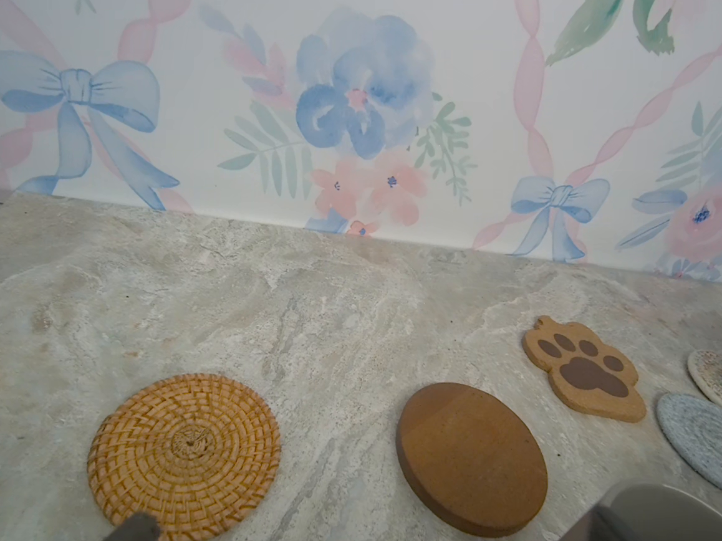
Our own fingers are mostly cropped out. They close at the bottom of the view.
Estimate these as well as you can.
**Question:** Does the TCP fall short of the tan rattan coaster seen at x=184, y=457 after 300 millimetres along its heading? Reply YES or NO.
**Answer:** NO

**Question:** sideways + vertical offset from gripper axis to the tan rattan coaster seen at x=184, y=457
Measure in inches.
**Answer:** left: 4.1 inches and down: 4.2 inches

